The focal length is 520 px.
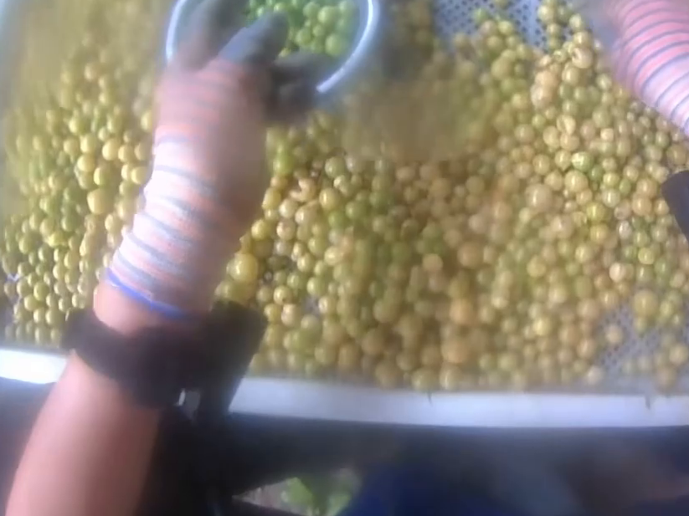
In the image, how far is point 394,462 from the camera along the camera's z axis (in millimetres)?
473

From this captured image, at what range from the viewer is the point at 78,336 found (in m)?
0.213

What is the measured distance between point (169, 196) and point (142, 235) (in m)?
0.020

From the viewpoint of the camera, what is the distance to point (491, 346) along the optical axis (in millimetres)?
365

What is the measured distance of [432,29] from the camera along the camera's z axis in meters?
0.374

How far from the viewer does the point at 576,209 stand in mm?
366

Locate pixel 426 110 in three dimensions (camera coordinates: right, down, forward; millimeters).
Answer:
(59, -112, 376)

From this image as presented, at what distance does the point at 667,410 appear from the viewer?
0.337m

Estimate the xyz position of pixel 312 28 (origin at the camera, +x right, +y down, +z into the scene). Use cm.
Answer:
(-3.0, -16.6, 35.0)

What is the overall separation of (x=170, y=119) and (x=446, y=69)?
0.773ft

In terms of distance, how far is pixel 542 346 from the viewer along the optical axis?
36.6cm

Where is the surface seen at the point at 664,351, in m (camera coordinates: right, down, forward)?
(0.263, 0.076, 0.364)

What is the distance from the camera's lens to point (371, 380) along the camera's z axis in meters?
0.364

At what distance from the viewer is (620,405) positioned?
1.123 ft
